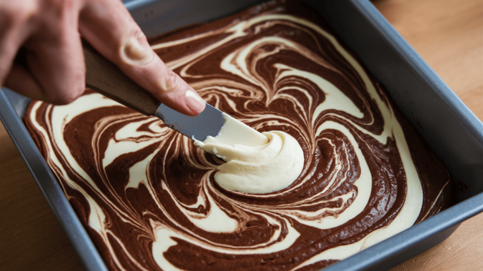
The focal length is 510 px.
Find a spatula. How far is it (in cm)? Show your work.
Position in the image: (152, 106)
Endpoints: (86, 70), (260, 144)
Size in pixels = √((260 − 86)² + (144 − 70)²) = 189 px
Actual size ≈ 11.5 cm
Distance from the camera = focal length × actual size / size in pixels = 510 × 11.5 / 189 = 31.0 cm
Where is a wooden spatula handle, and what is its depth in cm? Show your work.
Position in the image: (116, 82)
Endpoints: (82, 46), (154, 112)
Size in pixels = √((154 − 82)² + (112 − 46)²) = 98 px
Actual size ≈ 5.6 cm
Distance from the camera = focal length × actual size / size in pixels = 510 × 5.6 / 98 = 29.1 cm
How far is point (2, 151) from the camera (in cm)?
39.5
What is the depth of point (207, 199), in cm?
35.3
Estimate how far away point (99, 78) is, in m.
0.289
